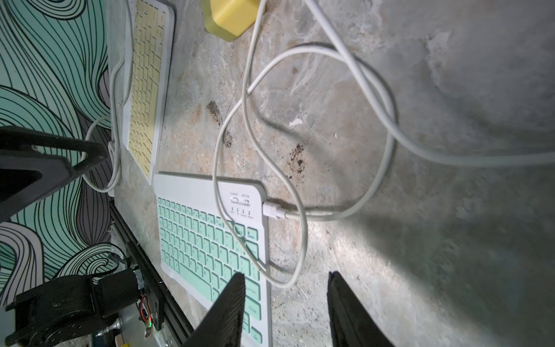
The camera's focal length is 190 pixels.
depth excess of the spot at (132,205) over the spot at (247,64) (millimeters)	272
the spot at (159,88) camera distance (millimeters)	272
the spot at (434,259) z-depth (millimeters)	98
the spot at (412,194) camera depth (millimeters)	101
more distant: the spot at (310,262) or the spot at (504,62)	spot at (310,262)
estimated 3D distance, the spot at (159,88) to the spot at (247,64) (millimeters)	183
